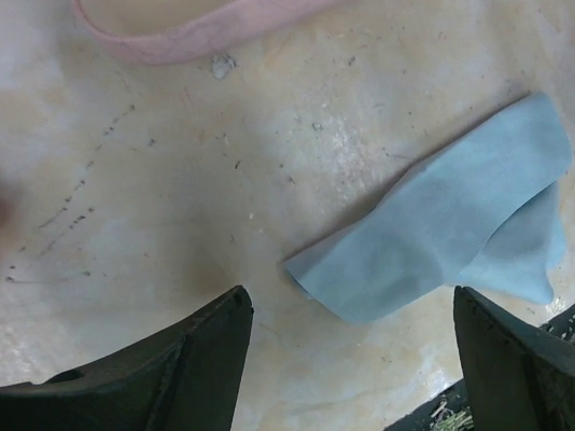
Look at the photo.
fingertips—the small light blue cloth near (x=470, y=219) distance?
A. 2 cm
B. 6 cm
C. 4 cm
B.
How far is the pink case near (x=271, y=7) laterally from where the fingertips are, in cm? Round it.
left: 2 cm
